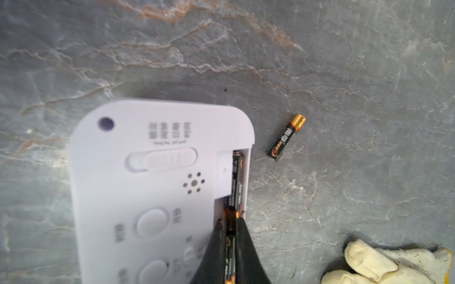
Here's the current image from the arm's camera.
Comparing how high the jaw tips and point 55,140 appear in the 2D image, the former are lower.
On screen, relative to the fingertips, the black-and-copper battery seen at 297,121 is higher.
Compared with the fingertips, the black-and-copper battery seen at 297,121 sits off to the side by 2 in to the right.
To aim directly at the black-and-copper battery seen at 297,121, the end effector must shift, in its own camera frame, up.
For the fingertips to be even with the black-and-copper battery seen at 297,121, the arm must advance 3 in.
